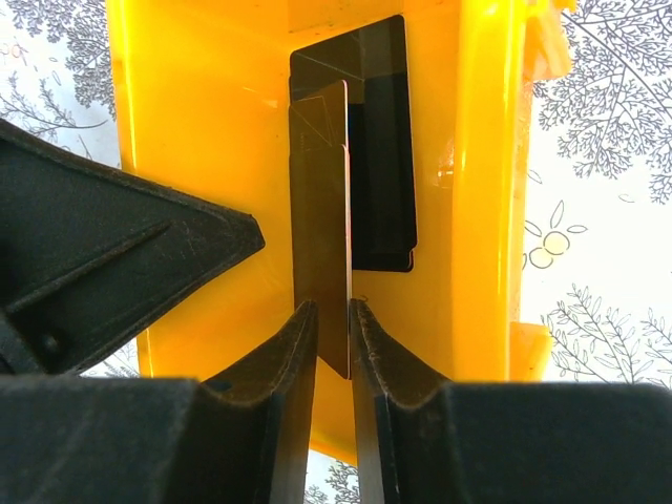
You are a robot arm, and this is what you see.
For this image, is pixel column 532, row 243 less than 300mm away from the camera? Yes
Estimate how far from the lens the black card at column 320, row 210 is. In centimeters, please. Approx. 16.1cm
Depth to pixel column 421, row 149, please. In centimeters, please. Approx. 16.2cm
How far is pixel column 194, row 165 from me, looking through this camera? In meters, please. Approx. 0.143m
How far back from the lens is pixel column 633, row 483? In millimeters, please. Approx. 29mm
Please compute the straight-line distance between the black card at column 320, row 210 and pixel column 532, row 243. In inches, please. Approx. 3.4in
